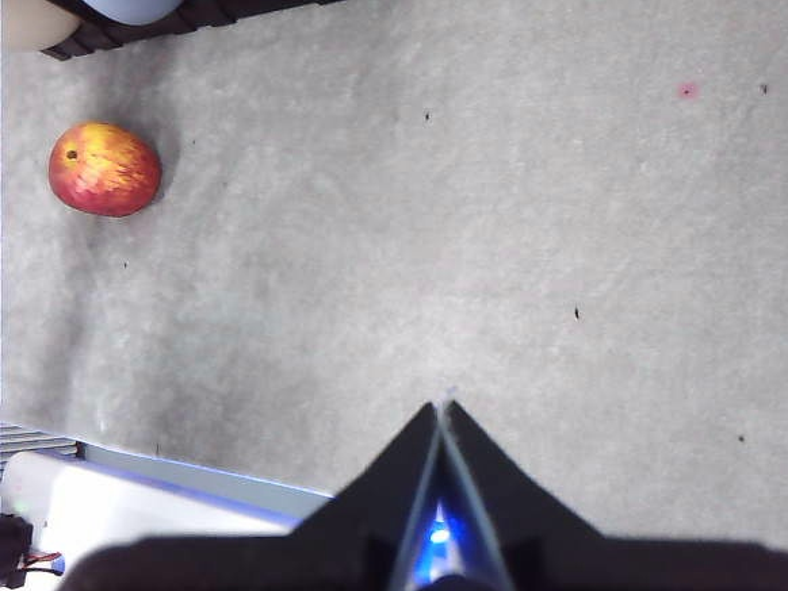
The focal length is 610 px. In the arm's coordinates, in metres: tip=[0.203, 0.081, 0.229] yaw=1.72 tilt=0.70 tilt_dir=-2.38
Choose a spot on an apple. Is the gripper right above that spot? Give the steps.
Apple: at (104, 168)
Spot straight below the gripper: (620, 417)
Error right in the image ≈ -0.362 m
Error up in the image ≈ 0.180 m
Image right, in the arm's axes = (cos(yaw), sin(yaw)) = (cos(1.72), sin(1.72)) = (-0.149, 0.989)
Image up, in the arm's axes = (-sin(yaw), cos(yaw)) = (-0.989, -0.149)
Move = error right × image right + error up × image up = -0.362 × (-0.149, 0.989) + 0.180 × (-0.989, -0.149) = (-0.124, -0.385) m
Goal = tip + move = (0.203, 0.081) + (-0.124, -0.385) = (0.079, -0.304) m
Length of the move = √((-0.124)² + (-0.385)²) = 0.404 m
Lined up (within 0.02 m)? 0.404 ≥ 0.02, so no
